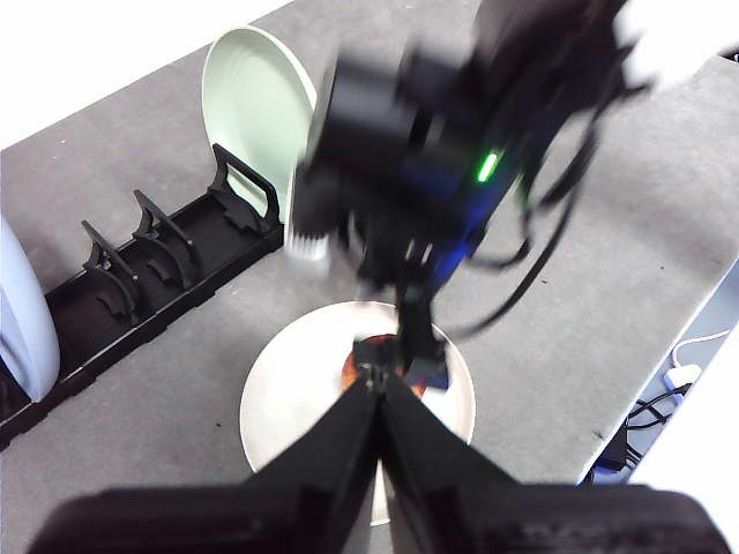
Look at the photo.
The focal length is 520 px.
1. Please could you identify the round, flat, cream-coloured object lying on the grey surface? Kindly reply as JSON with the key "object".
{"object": "plate"}
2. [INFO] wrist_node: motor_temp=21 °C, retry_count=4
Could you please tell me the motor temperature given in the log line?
21 °C
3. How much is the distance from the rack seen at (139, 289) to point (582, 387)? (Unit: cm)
41.7 centimeters.
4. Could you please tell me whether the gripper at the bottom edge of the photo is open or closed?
The gripper looks closed, with its finger tips together.
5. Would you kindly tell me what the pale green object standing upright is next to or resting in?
the black rack
